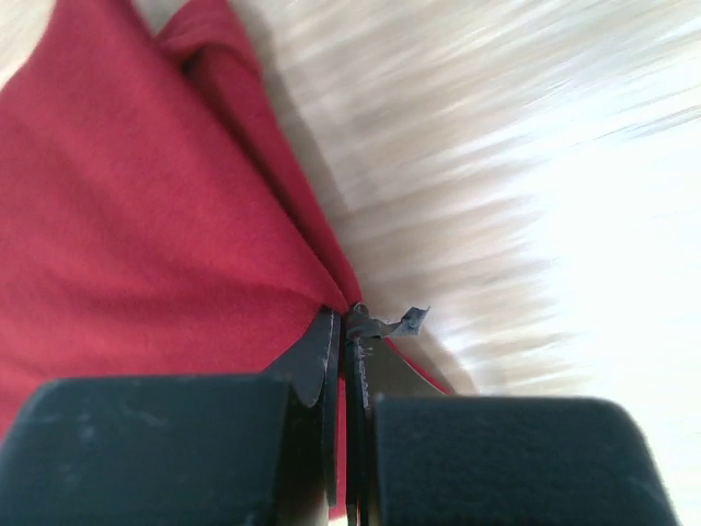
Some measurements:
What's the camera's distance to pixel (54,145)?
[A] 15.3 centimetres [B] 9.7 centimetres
[A] 15.3 centimetres
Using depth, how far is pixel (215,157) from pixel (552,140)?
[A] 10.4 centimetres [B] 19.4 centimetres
[A] 10.4 centimetres
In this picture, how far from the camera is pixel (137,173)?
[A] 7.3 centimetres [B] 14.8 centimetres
[B] 14.8 centimetres
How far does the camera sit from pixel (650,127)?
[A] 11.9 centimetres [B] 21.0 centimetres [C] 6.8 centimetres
[A] 11.9 centimetres
